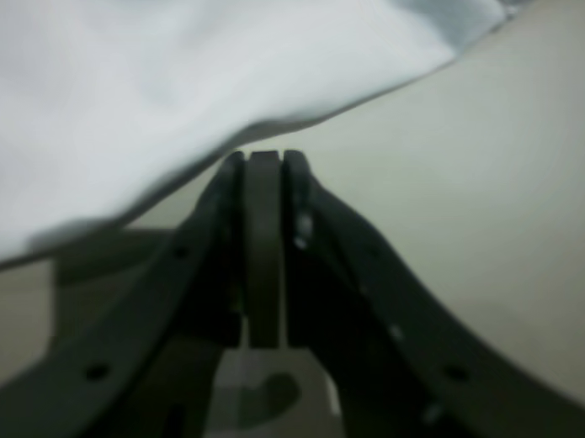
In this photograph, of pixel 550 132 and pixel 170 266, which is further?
pixel 550 132

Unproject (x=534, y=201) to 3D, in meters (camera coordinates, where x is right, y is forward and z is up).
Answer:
(0.073, 0.137, 0.005)

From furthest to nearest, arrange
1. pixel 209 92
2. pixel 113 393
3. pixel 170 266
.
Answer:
pixel 209 92 > pixel 170 266 > pixel 113 393

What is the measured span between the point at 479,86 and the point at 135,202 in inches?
4.07

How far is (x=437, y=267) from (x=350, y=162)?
0.041 meters

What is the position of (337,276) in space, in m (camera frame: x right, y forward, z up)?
(0.008, 0.079, -0.010)

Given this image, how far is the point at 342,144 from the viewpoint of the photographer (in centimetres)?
13.0

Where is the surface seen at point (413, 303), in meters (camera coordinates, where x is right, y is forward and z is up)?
(0.018, 0.070, -0.013)

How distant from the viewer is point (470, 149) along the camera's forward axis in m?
0.133

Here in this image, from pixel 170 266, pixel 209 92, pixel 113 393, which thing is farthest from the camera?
pixel 209 92

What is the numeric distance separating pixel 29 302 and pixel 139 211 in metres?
0.039

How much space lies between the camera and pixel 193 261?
81mm

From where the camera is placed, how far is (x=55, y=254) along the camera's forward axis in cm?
13.0

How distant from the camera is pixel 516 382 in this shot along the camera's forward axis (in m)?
0.056

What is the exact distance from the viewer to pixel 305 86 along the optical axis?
0.414 feet

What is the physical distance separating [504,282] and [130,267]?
11.1 cm

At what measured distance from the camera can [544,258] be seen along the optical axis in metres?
0.139

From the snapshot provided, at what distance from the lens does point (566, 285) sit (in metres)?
0.141

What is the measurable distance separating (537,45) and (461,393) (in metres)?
0.117

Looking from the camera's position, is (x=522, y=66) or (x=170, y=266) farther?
(x=522, y=66)

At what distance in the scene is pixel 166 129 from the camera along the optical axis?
12.6 centimetres

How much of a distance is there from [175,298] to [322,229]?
3.1 cm
